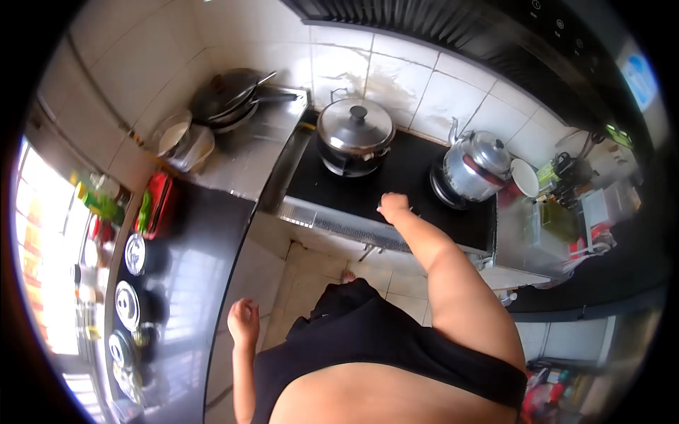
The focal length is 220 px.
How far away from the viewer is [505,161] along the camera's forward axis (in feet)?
1.72

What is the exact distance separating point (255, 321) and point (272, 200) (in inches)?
20.81

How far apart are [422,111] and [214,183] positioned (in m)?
0.79

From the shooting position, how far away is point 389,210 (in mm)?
585

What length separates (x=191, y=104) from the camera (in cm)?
61.1

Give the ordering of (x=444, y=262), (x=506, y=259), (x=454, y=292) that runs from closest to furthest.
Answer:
(x=454, y=292) < (x=444, y=262) < (x=506, y=259)

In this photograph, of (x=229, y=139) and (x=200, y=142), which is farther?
(x=229, y=139)

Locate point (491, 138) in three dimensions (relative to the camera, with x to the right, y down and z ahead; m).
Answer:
(0.445, -0.212, 0.543)

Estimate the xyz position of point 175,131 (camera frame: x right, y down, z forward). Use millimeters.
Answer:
(-563, -245, 511)

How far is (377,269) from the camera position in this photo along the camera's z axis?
4.322 ft

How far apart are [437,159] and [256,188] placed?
2.051ft

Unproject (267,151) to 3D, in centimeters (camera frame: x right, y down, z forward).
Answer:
(-28.6, -19.4, 71.3)

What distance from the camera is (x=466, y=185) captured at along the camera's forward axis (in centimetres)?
61.6

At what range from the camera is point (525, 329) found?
109.2 centimetres

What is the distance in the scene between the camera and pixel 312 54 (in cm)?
59.8

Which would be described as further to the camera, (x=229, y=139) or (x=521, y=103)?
(x=229, y=139)

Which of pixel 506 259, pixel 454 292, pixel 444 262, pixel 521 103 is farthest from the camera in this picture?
pixel 506 259

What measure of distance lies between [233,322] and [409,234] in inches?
17.50

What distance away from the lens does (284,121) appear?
2.540 feet

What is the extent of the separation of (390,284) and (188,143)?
1.33m

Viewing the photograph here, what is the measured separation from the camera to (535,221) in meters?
0.67

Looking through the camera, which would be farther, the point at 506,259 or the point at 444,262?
the point at 506,259

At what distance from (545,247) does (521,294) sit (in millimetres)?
653
